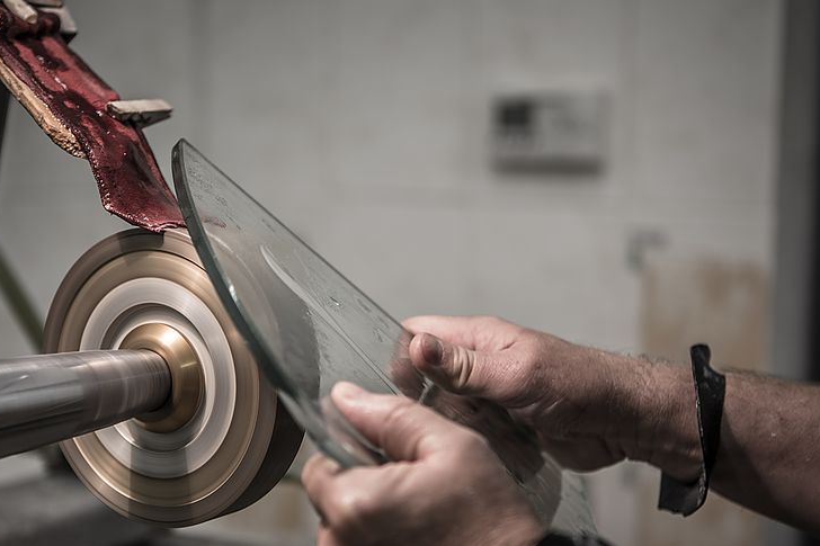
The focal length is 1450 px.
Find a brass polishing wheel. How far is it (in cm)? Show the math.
Pixel: (205, 394)
Opposite edges: (113, 236), (221, 513)
Size in pixels = √((221 - 113)² + (513 - 236)²) = 297 px
Real size ≈ 14.5 cm
Distance from the camera = focal length × real size / size in pixels = 1450 × 14.5 / 297 = 70.8 cm
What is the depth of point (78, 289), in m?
0.726
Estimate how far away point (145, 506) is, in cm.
71.8
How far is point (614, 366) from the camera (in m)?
0.826
